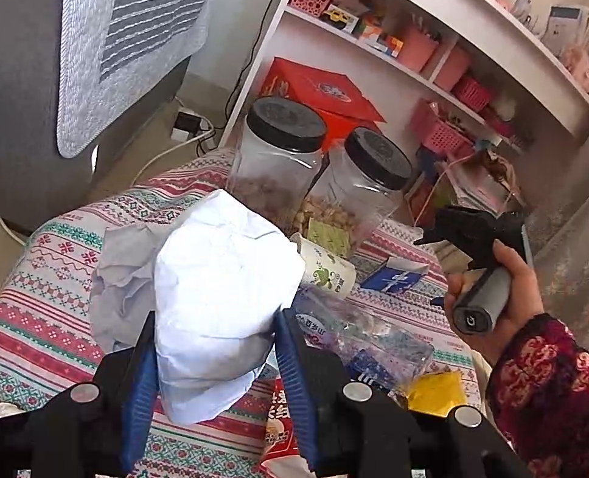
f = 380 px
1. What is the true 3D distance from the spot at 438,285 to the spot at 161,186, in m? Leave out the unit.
0.475
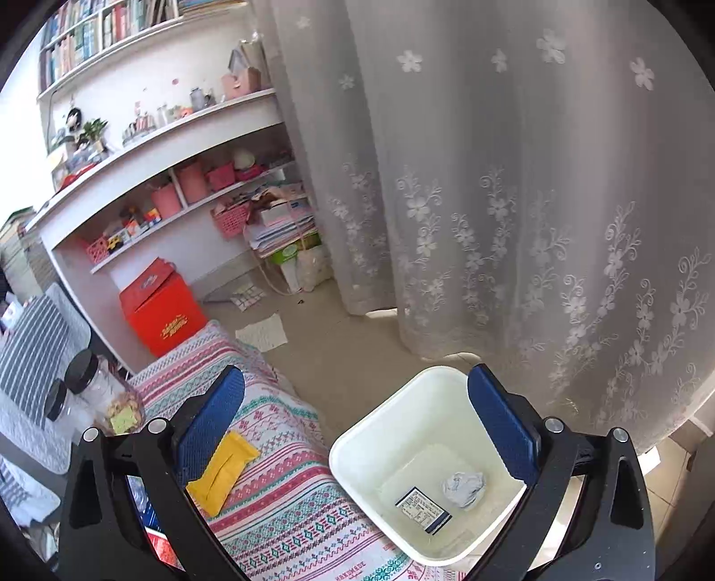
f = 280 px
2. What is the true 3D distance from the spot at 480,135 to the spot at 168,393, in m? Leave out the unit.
0.703
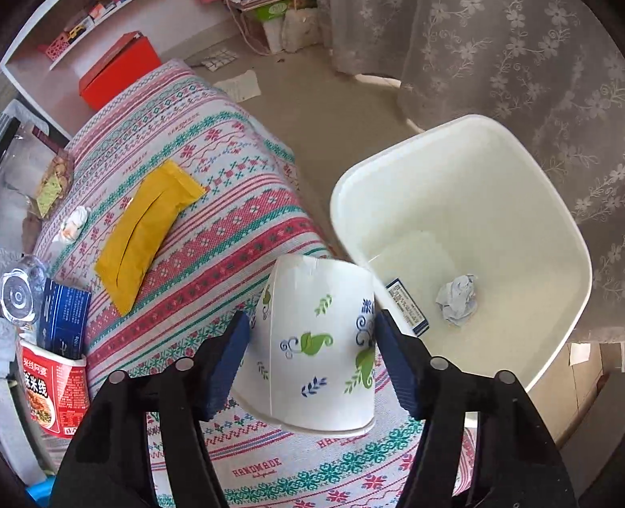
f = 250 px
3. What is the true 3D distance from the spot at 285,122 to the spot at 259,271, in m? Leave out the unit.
0.495
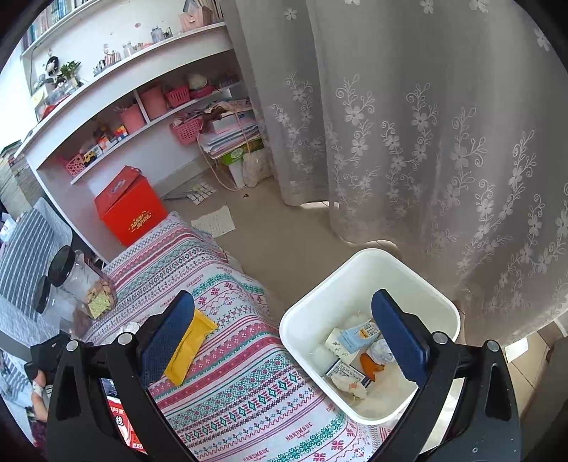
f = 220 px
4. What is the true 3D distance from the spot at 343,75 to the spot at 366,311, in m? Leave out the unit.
0.518
